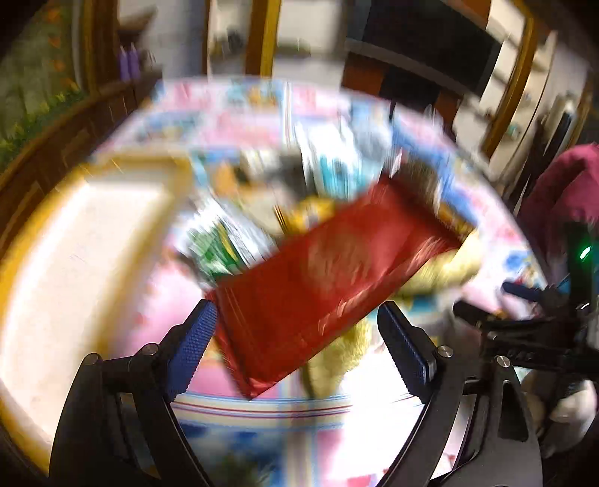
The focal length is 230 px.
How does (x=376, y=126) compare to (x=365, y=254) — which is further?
(x=376, y=126)

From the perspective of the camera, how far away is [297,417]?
0.360ft

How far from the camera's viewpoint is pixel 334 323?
4.48 inches

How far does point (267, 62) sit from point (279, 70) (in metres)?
0.115

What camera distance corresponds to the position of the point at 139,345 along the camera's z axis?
120 millimetres

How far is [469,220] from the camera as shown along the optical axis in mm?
261

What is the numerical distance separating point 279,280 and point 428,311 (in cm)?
13.2

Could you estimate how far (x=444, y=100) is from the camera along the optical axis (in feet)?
4.242

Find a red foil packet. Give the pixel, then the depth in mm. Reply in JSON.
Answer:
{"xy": [326, 285], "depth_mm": 120}

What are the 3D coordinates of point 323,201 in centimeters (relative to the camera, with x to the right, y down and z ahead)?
(2.1, -3.4, 17.7)

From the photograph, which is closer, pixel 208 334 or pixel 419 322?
pixel 208 334

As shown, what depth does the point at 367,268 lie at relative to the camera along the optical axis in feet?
0.397

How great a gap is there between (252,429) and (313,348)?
0.214 ft

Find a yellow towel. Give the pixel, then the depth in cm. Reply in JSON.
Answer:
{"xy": [442, 270], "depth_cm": 16.3}

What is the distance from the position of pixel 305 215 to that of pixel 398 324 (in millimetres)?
107

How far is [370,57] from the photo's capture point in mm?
1105

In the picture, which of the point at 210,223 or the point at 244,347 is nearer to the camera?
the point at 244,347

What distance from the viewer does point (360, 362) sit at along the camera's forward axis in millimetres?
137

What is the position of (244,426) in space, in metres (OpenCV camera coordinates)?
(-0.031, 0.106, 0.102)
